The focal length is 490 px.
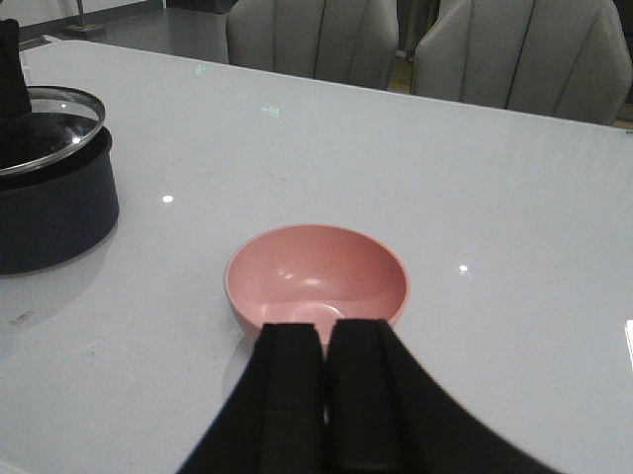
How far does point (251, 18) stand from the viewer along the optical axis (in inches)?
51.78

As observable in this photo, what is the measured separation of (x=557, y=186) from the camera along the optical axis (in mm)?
612

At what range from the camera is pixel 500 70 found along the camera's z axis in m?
1.203

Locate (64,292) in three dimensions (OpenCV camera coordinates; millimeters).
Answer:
(-206, 56, 406)

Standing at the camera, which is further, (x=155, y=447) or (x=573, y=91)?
(x=573, y=91)

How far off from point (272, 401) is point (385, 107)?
2.550 ft

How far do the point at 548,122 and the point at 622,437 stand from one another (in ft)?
1.936

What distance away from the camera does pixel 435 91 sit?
3.931ft

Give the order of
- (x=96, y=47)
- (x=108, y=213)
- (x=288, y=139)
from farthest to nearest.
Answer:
(x=96, y=47)
(x=288, y=139)
(x=108, y=213)

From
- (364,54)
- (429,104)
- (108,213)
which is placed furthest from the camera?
(364,54)

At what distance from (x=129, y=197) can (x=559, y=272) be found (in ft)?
1.463

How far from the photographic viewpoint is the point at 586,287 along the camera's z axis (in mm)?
449

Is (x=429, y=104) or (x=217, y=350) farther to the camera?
(x=429, y=104)

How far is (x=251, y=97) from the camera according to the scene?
0.825 meters

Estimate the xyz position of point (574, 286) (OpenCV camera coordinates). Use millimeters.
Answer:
(237, 56, 448)

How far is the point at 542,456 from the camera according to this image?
30.6 centimetres

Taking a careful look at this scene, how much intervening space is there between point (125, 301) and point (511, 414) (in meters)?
0.303

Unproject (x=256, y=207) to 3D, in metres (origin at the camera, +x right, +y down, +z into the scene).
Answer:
(-0.062, -0.019, 0.533)

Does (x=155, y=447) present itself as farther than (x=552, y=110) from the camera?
No

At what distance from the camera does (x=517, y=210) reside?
55.6 centimetres

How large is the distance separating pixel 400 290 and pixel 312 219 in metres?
0.181

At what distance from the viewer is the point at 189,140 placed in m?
0.666

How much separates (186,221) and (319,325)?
201 millimetres
